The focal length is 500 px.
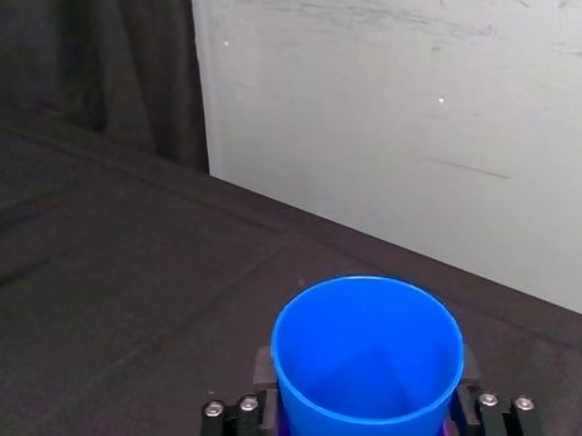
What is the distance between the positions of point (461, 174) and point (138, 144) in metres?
0.566

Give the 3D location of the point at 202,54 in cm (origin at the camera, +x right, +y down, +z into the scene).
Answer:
(-15.7, -29.3, 90.5)

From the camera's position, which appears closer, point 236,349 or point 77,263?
point 236,349

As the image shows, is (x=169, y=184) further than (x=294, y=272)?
Yes

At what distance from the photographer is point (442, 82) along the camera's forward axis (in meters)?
0.652

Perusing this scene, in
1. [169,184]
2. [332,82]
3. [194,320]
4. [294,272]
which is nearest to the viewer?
[194,320]

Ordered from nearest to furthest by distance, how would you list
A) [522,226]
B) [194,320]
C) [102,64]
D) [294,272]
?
[194,320] < [294,272] < [522,226] < [102,64]

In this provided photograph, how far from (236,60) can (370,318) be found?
0.757m

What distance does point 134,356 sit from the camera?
1.134 feet

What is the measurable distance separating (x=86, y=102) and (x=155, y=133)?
0.406 feet

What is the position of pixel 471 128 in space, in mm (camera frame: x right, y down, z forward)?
(241, -120, 652)

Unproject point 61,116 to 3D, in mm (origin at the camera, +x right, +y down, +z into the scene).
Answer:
(-369, -165, 840)

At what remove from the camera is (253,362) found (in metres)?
0.331

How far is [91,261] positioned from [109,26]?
531mm

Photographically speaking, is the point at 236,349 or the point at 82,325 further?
the point at 82,325

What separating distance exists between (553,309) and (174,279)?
298mm

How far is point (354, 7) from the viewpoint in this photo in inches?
27.08

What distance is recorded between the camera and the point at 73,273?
428 mm

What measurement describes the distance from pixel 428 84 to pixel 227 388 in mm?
504

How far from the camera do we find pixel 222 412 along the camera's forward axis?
15.4cm

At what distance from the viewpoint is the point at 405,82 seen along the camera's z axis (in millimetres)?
686

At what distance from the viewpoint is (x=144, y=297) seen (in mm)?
399

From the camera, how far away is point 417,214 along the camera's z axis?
0.765 meters
